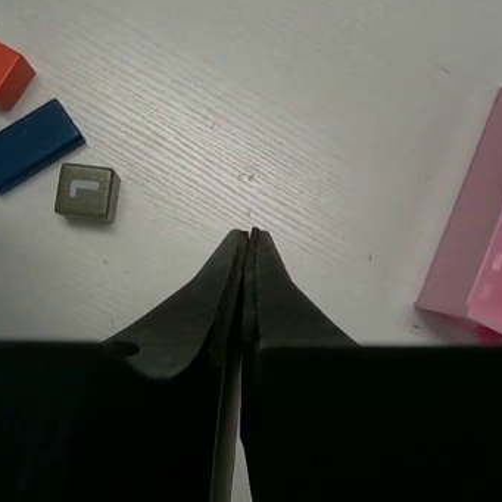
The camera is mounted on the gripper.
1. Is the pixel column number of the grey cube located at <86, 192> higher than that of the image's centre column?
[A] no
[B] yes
A
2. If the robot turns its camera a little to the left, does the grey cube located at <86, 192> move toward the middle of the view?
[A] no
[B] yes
B
